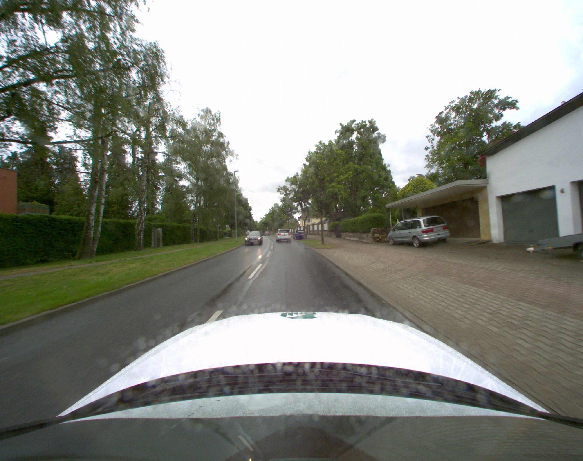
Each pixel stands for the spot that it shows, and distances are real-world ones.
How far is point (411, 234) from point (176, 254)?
14160 mm

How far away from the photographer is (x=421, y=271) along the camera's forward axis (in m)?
6.54

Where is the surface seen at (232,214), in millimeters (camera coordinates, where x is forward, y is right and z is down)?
(49870, -14508, -3398)

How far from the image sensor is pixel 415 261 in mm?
8225

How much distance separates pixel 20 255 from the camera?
1120cm

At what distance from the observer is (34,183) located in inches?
1248

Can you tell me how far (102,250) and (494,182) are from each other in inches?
974

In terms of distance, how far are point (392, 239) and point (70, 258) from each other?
70.2ft

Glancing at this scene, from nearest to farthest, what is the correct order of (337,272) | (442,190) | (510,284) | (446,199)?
(510,284), (337,272), (442,190), (446,199)

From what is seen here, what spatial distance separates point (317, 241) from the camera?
22704 millimetres

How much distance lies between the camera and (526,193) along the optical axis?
9559mm

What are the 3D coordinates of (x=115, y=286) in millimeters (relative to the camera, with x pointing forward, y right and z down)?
(5832, -4819, 1513)

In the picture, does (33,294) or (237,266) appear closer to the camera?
(33,294)

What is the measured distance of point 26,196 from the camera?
29183 mm

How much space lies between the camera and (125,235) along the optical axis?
18435 millimetres

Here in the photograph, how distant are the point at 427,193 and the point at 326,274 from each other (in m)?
10.2

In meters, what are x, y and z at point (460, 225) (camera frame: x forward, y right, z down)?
(13.27, 10.01, -0.20)

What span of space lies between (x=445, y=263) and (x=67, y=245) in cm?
2016

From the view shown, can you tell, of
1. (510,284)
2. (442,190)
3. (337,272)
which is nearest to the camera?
(510,284)

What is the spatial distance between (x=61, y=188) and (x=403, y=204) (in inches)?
1799

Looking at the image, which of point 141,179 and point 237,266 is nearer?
point 237,266

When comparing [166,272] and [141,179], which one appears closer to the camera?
[166,272]

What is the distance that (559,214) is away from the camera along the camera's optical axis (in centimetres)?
817
